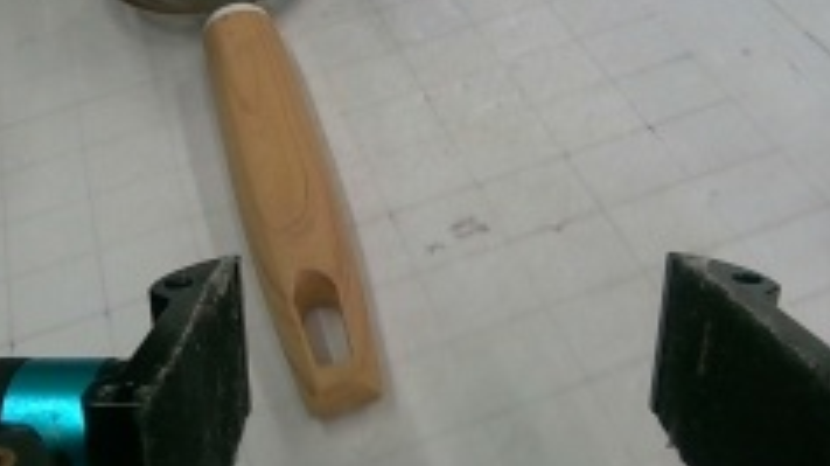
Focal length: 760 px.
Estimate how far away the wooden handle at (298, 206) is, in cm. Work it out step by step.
Real size ≈ 2.3 cm
Edge pixels: (242, 221), (340, 196)
Apparent size = sqrt((340 - 242)^2 + (221 - 196)^2) = 101 px
Distance from the camera = focal length * real size / apparent size = 760 * 2.3 / 101 = 17.3 cm
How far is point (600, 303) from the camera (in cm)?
16.7
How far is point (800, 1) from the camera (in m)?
0.21
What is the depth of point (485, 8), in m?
0.23
